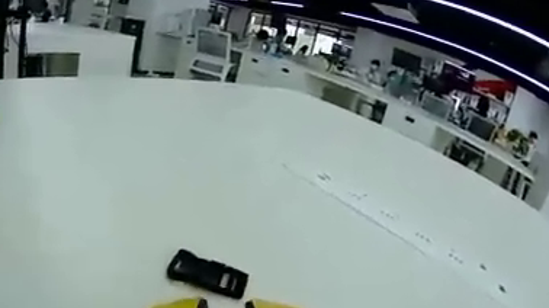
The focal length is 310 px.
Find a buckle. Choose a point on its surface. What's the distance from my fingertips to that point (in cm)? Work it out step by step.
Where the fingertips would meet: at (256, 294), depth ≈ 12.8 cm
Buckle: at (206, 275), depth ≈ 15.3 cm
Ahead = object depth - fingertip depth = 15.3 - 12.8 = 2.5 cm
Right of the fingertips ≈ -2.4 cm
Down from the fingertips ≈ 0.0 cm
Straight-line distance = √(ahead² + right² + down²) = √(2.5² + (-2.4)² + 0.0²) = 3.5 cm
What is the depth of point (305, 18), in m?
5.061
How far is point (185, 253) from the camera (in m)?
0.164
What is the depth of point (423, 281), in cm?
18.9
